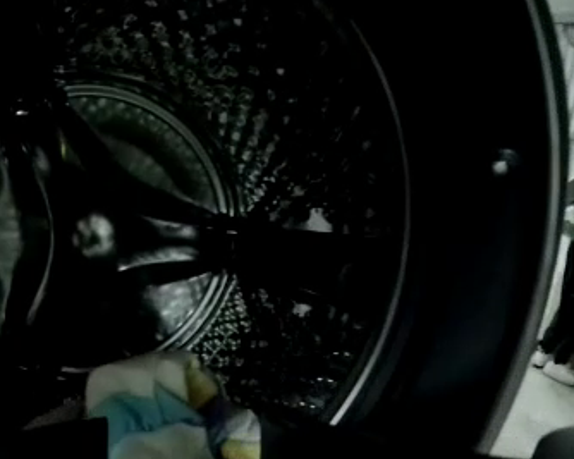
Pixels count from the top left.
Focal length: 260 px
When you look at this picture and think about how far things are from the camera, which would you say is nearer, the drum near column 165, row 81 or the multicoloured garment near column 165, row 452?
The multicoloured garment.
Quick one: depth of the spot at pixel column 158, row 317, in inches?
16.5 inches.
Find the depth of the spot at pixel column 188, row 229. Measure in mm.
447 millimeters.
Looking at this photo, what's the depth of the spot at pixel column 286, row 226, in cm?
38.8 centimeters.
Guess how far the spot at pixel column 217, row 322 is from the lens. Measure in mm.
463 millimeters.
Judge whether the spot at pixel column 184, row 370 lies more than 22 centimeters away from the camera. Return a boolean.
False
